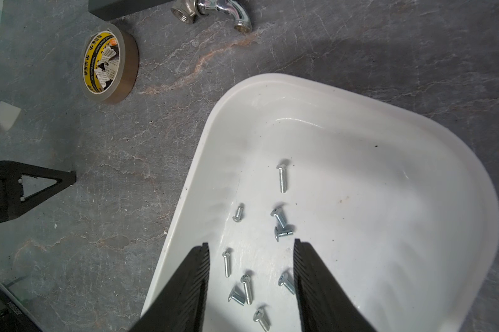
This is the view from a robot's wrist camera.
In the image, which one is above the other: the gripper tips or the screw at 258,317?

the gripper tips

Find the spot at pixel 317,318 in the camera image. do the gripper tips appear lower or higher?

higher

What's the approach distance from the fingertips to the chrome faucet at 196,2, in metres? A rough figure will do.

0.20 m

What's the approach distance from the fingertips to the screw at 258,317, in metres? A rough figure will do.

0.04 m

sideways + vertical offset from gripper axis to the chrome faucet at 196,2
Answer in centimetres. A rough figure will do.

left 6 cm and up 11 cm

